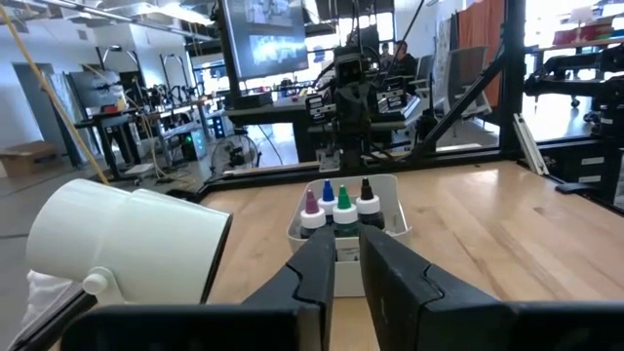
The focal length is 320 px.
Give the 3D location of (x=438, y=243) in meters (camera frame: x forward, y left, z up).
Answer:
(0.448, -0.176, -0.091)

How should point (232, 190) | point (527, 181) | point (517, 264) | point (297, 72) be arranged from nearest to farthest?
point (517, 264) → point (527, 181) → point (232, 190) → point (297, 72)

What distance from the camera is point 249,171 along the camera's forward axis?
88.4 centimetres

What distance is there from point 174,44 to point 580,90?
5078 millimetres

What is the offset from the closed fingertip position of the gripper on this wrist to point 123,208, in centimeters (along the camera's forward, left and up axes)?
(17.1, 18.1, -0.7)

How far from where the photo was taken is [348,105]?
1.842 ft

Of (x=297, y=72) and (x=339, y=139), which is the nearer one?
(x=339, y=139)

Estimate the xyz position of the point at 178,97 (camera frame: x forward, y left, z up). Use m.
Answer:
(4.514, 1.943, 1.170)

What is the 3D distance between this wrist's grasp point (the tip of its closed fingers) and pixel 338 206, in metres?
0.249

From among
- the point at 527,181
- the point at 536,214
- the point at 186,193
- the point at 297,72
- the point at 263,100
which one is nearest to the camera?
the point at 536,214

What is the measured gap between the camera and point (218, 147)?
3.580m

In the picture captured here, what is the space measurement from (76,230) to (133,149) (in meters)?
4.553

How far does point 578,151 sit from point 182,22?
5175 mm

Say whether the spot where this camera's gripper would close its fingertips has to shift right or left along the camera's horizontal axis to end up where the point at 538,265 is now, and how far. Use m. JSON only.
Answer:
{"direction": "right", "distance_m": 0.257}

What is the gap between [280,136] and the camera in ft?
11.580

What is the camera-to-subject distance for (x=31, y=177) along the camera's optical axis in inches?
200.28

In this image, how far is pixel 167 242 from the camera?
0.275 metres

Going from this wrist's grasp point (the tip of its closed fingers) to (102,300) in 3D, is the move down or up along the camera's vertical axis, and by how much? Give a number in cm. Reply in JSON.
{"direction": "down", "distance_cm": 8.4}

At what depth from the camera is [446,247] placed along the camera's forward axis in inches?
17.20

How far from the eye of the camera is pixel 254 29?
1316 mm

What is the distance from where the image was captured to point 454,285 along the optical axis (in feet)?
0.213

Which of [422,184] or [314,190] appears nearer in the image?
[314,190]

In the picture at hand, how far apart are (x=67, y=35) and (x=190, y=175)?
2.746m

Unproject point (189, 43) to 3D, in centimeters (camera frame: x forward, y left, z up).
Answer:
(466.5, 185.3, 202.2)

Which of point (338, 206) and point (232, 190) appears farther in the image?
point (232, 190)

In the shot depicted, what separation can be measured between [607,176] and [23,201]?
5.472 meters

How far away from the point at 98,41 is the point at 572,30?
5857 mm
